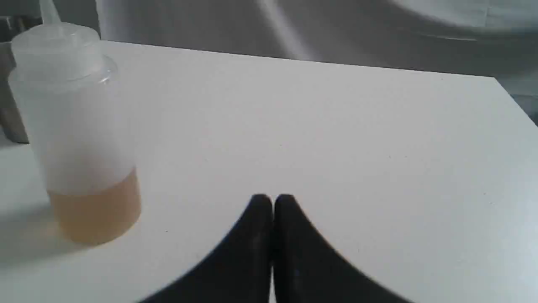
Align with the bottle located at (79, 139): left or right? left
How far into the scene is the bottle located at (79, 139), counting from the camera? 272 millimetres
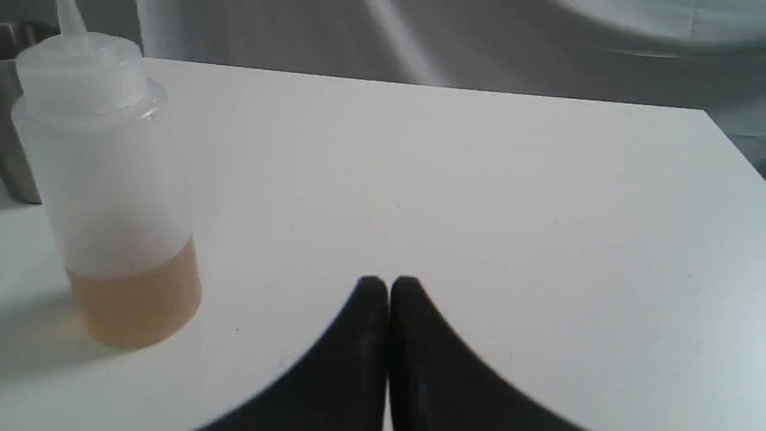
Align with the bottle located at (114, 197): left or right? left
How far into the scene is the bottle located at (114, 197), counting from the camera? 272 millimetres
